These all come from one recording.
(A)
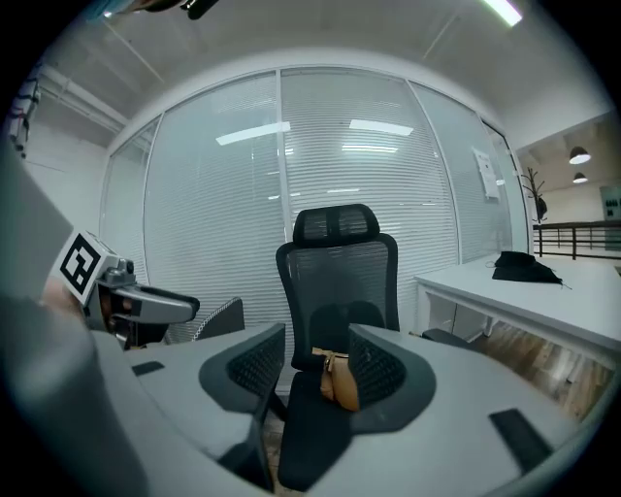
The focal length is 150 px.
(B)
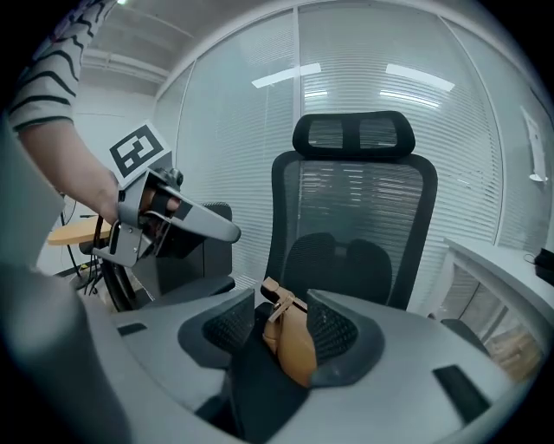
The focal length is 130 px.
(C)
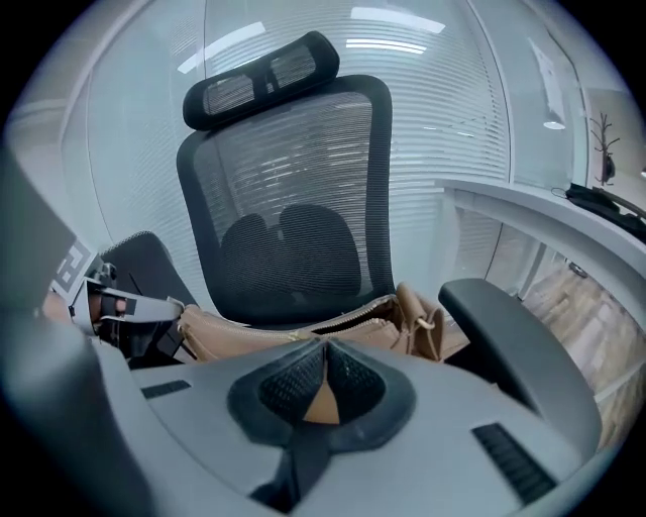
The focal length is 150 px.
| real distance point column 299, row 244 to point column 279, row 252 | 4.8 cm. |
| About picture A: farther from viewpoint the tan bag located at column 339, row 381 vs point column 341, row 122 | Point column 341, row 122. |
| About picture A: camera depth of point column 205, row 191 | 69.6 cm. |
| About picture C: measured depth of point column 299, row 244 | 29.9 cm. |
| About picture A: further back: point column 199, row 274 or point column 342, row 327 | Point column 199, row 274. |
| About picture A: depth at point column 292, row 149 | 70.4 cm. |
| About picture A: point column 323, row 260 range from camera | 61.4 cm. |
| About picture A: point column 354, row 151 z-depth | 71.3 cm. |
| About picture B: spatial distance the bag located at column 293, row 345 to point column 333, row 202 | 36.4 cm. |
